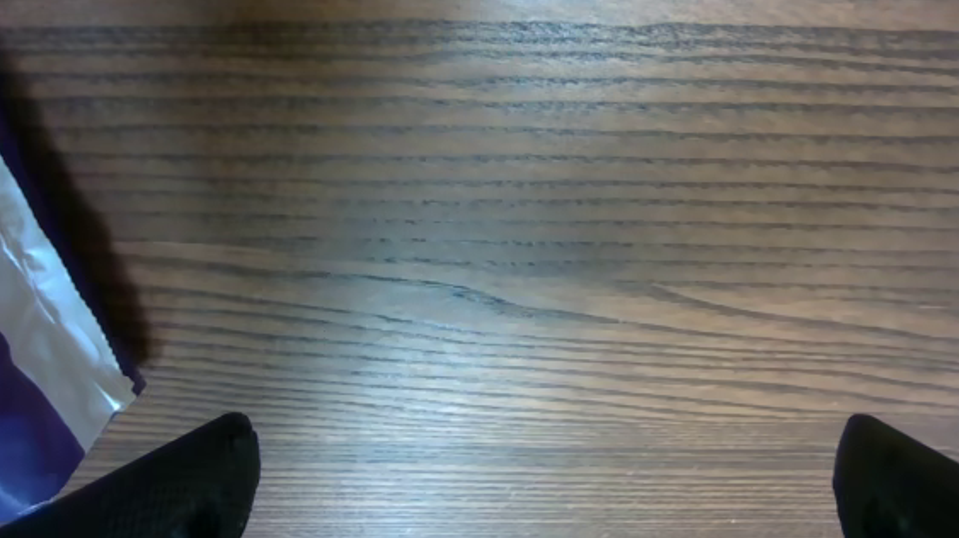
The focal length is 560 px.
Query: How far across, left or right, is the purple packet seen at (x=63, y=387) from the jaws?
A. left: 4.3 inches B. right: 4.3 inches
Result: A. left: 4.3 inches
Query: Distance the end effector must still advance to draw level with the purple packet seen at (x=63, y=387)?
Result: 1.2 inches
